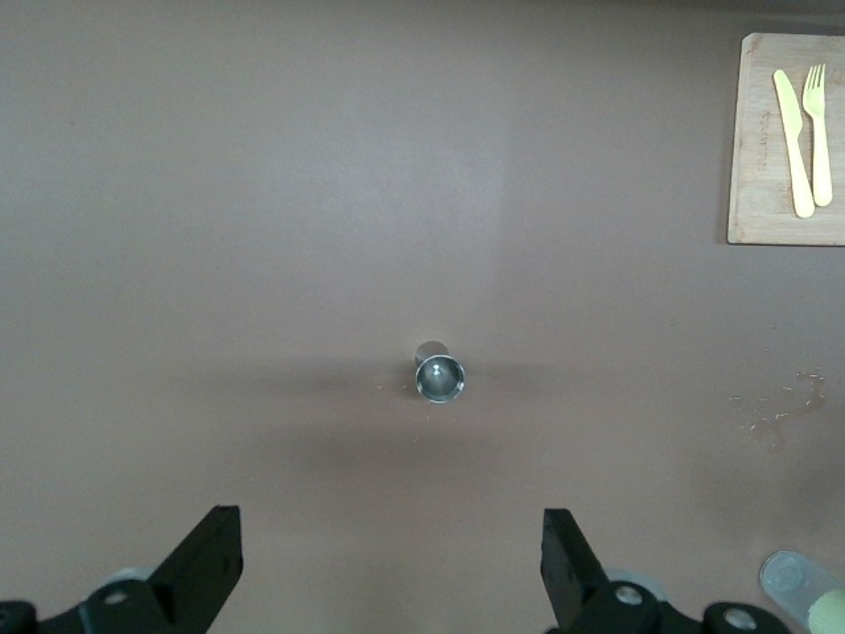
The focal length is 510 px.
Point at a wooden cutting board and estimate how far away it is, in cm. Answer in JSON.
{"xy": [763, 218], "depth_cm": 60.0}
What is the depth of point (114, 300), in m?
0.577
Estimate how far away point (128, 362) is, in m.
0.588
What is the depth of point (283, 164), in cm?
57.2
